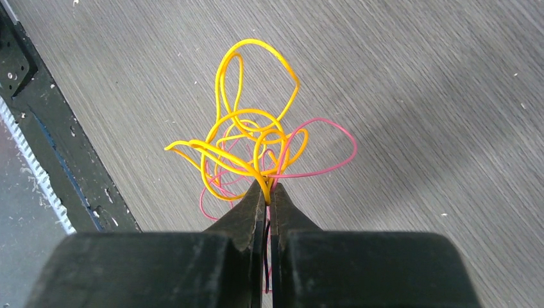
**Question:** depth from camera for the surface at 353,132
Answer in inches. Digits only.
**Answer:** 9.0

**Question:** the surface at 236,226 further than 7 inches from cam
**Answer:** no

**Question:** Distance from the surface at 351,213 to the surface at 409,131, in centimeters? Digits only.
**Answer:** 8.3

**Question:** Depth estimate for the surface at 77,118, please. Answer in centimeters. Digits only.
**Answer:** 35.4

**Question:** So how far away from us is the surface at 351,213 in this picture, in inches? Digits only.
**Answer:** 9.4

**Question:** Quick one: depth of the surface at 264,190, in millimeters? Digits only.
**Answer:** 124

